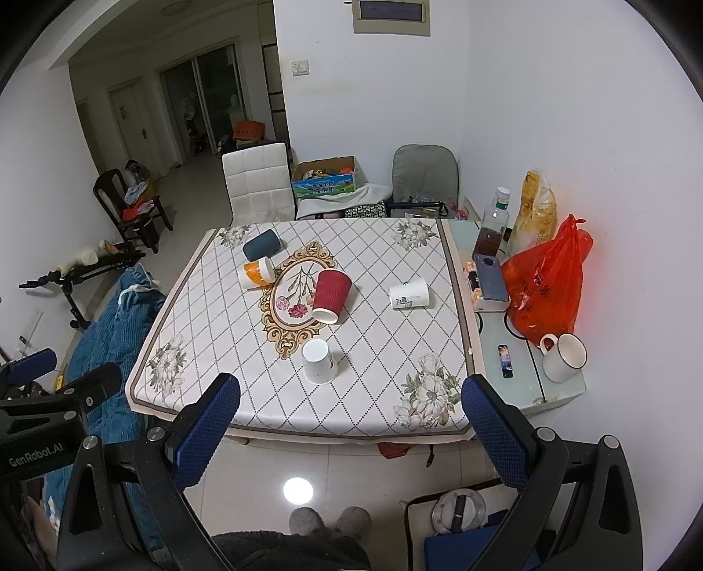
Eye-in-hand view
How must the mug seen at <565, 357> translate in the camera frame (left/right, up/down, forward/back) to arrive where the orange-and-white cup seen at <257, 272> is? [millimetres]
left 742, up 204 and forward 232
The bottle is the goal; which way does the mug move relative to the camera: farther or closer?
farther
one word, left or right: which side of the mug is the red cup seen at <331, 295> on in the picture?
left
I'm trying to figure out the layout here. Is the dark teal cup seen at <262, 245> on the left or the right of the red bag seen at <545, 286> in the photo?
left
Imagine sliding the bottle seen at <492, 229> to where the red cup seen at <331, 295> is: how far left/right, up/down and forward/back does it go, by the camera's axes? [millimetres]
left 456, down 194 and back 59
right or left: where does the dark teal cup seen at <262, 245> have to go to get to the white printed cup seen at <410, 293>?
right
